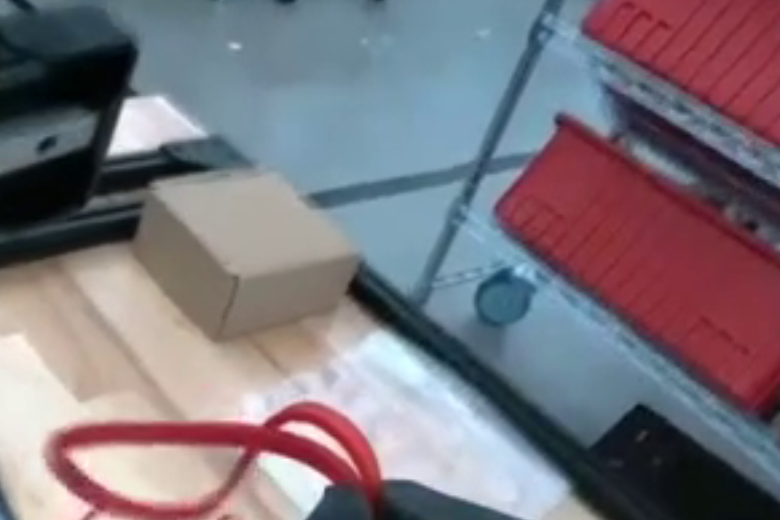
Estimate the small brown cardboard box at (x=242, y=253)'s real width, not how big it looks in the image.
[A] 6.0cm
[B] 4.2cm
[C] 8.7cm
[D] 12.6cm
[D] 12.6cm
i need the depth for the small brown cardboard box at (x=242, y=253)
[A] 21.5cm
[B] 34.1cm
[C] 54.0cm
[C] 54.0cm
